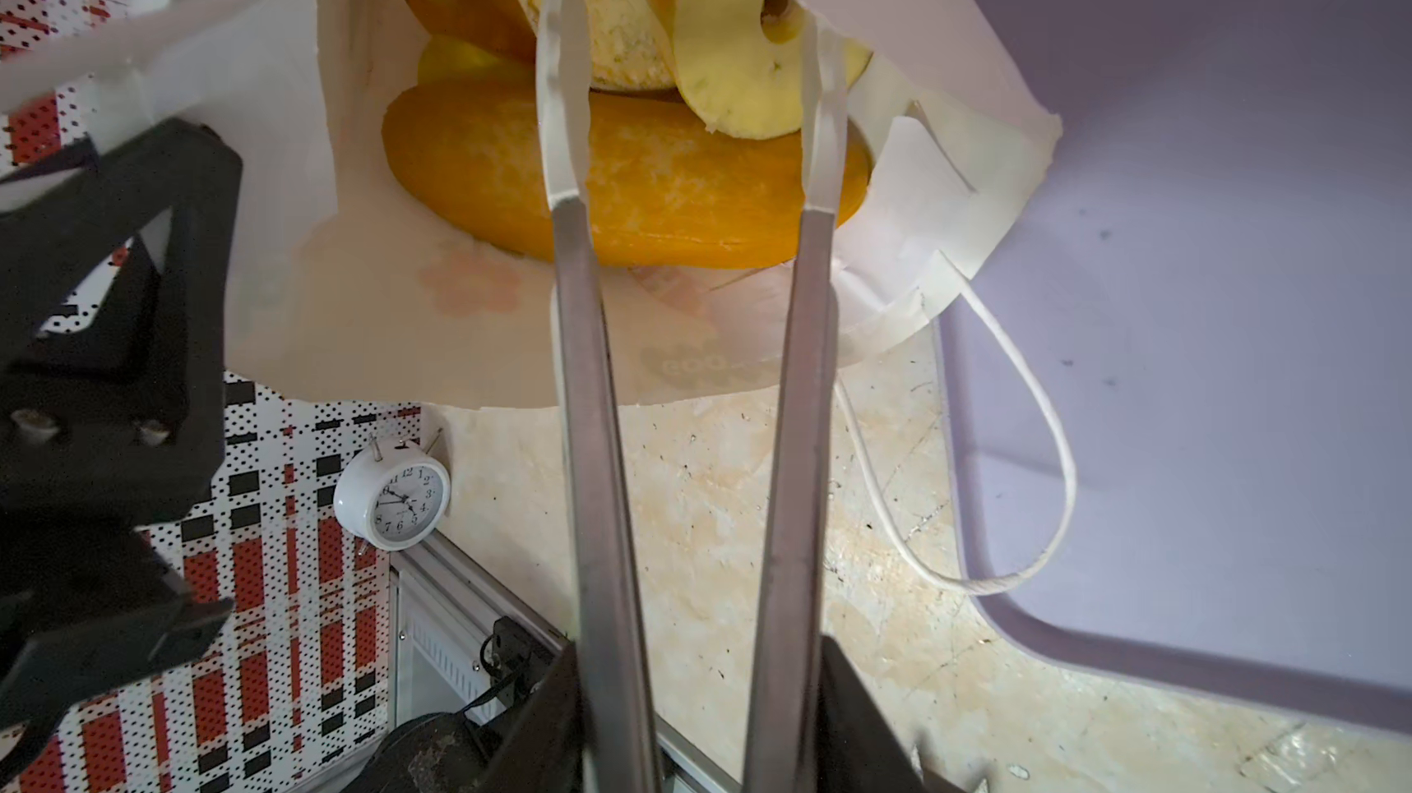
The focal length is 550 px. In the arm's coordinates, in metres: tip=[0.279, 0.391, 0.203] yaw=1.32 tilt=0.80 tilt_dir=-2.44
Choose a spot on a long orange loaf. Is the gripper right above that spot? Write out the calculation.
Long orange loaf: pixel (659, 179)
Where the gripper would land: (683, 678)
Error right in the picture ≈ -0.090 m
Error up in the picture ≈ 0.114 m
Picture right, in the arm's axes = (cos(yaw), sin(yaw)) = (cos(1.32), sin(1.32)) = (0.248, 0.969)
Picture up, in the arm's axes = (-sin(yaw), cos(yaw)) = (-0.969, 0.248)
Move = error right * picture right + error up * picture up = -0.090 * (0.248, 0.969) + 0.114 * (-0.969, 0.248) = (-0.133, -0.059) m
New position = tip + move = (0.279, 0.391) + (-0.133, -0.059) = (0.146, 0.332) m
Distance to move = sqrt((-0.133)^2 + (-0.059)^2) = 0.145 m
Lined up (within 0.02 m)? 0.145 >= 0.02, so no
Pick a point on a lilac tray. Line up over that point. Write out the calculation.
Lilac tray: pixel (1256, 307)
Where the gripper would land: (683, 678)
Error right in the picture ≈ 0.088 m
Error up in the picture ≈ 0.063 m
Picture right, in the arm's axes = (cos(yaw), sin(yaw)) = (cos(1.32), sin(1.32)) = (0.248, 0.969)
Picture up, in the arm's axes = (-sin(yaw), cos(yaw)) = (-0.969, 0.248)
Move = error right * picture right + error up * picture up = 0.088 * (0.248, 0.969) + 0.063 * (-0.969, 0.248) = (-0.039, 0.101) m
New position = tip + move = (0.279, 0.391) + (-0.039, 0.101) = (0.240, 0.492) m
Distance to move = sqrt((-0.039)^2 + 0.101^2) = 0.108 m
Lined up already (within 0.02 m)? 0.108 >= 0.02, so no
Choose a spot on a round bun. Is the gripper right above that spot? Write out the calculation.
Round bun: pixel (625, 26)
Where the gripper would land: (683, 678)
Error right in the picture ≈ -0.084 m
Error up in the picture ≈ 0.157 m
Picture right, in the arm's axes = (cos(yaw), sin(yaw)) = (cos(1.32), sin(1.32)) = (0.248, 0.969)
Picture up, in the arm's axes = (-sin(yaw), cos(yaw)) = (-0.969, 0.248)
Move = error right * picture right + error up * picture up = -0.084 * (0.248, 0.969) + 0.157 * (-0.969, 0.248) = (-0.173, -0.042) m
New position = tip + move = (0.279, 0.391) + (-0.173, -0.042) = (0.106, 0.349) m
Distance to move = sqrt((-0.173)^2 + (-0.042)^2) = 0.178 m
Lined up (within 0.02 m)? 0.178 >= 0.02, so no
